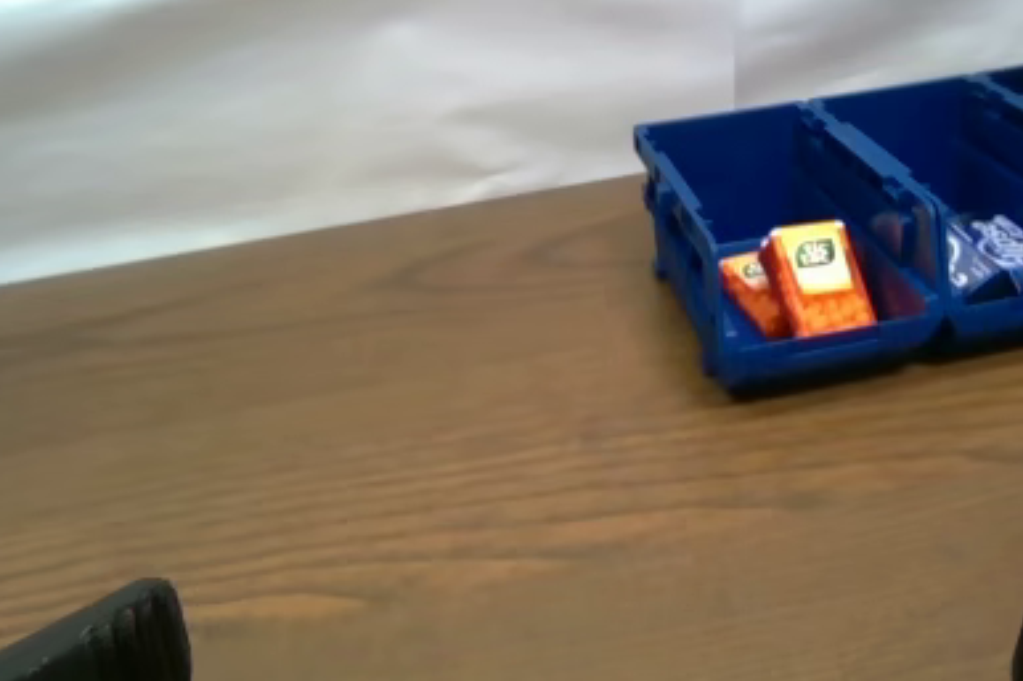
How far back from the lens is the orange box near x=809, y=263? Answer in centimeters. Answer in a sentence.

The depth of the orange box near x=809, y=263 is 39.5 centimeters.

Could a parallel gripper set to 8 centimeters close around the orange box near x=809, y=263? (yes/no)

yes

